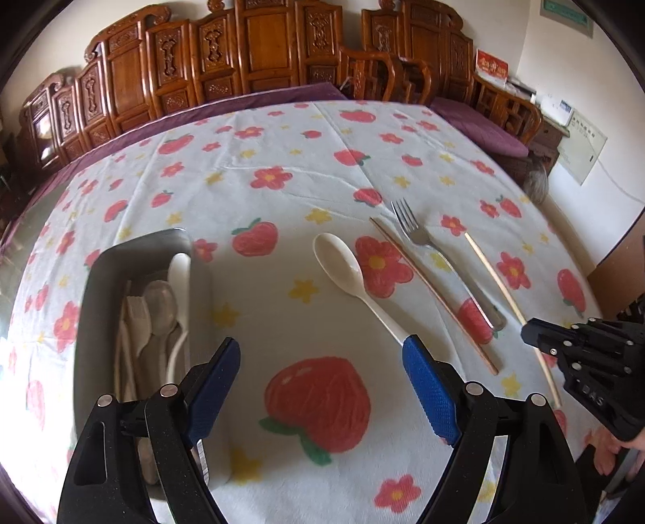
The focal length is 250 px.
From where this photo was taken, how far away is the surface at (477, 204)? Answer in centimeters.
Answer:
30.2cm
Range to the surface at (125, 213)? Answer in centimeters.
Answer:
28.0cm
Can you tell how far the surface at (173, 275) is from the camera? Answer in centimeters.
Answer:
19.4cm
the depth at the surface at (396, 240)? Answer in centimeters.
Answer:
25.4cm
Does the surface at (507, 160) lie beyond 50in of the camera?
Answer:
no
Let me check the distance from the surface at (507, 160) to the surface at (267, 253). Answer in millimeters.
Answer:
1104mm
